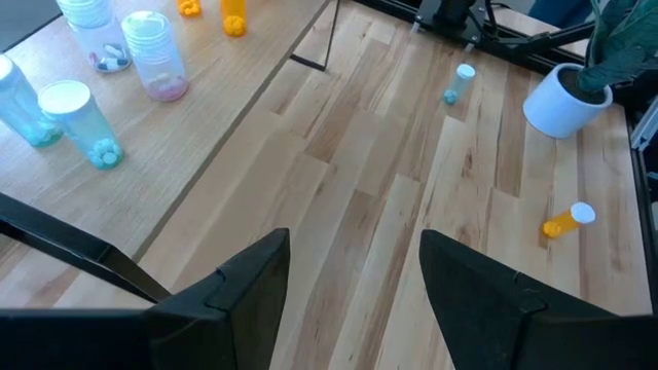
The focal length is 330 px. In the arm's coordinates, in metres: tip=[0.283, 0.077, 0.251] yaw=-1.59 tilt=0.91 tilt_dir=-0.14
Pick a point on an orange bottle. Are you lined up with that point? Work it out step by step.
Orange bottle: pixel (579, 216)
Where the gripper would land if it went straight down: (302, 344)
Offset right in the picture: about 0.323 m
Offset up in the picture: about 0.139 m
Picture right, in the arm's axes = (cos(yaw), sin(yaw)) = (cos(-1.59), sin(-1.59)) = (-0.019, -1.000)
Picture up, in the arm's axes = (-sin(yaw), cos(yaw)) = (1.000, -0.019)
Move = offset right * picture right + offset up * picture up = 0.323 * (-0.019, -1.000) + 0.139 * (1.000, -0.019) = (0.133, -0.326) m
Target = tip + move = (0.283, 0.077) + (0.133, -0.326) = (0.416, -0.249) m
Length of the move = sqrt(0.133^2 + (-0.326)^2) = 0.352 m
Lined up (within 0.02 m)? 0.352 >= 0.02, so no
